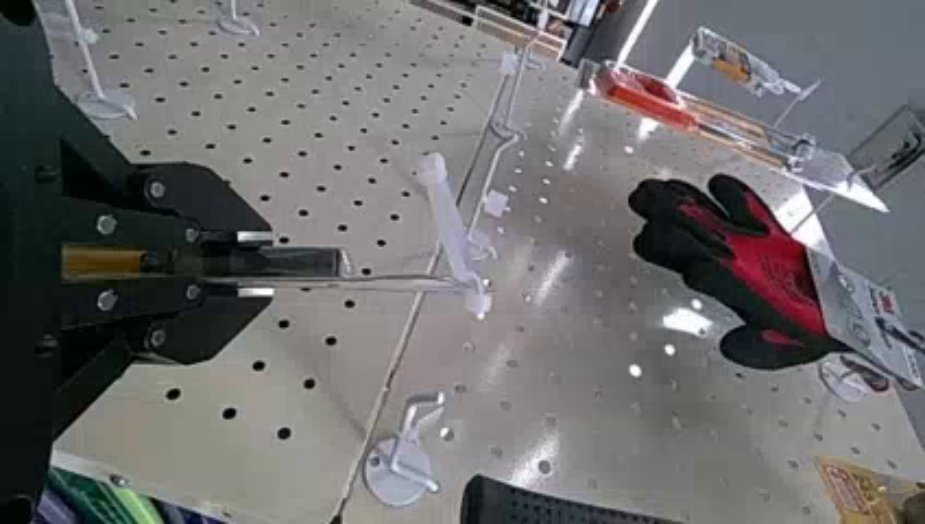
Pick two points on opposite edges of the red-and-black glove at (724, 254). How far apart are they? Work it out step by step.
Real span ≈ 14.6 cm
Opposite edges: (662, 182), (814, 359)
Span in the image = √((814 - 662)² + (359 - 182)²) = 233 px
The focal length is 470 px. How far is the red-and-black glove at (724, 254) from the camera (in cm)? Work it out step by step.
Distance = focal length × real span / span in the image = 470 × 14.6 / 233 = 29.5 cm
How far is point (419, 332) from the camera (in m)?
0.298
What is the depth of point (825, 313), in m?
0.284
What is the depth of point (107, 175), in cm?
9.2
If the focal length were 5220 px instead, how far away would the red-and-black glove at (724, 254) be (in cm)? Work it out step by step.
Distance = focal length × real span / span in the image = 5220 × 14.6 / 233 = 327.1 cm
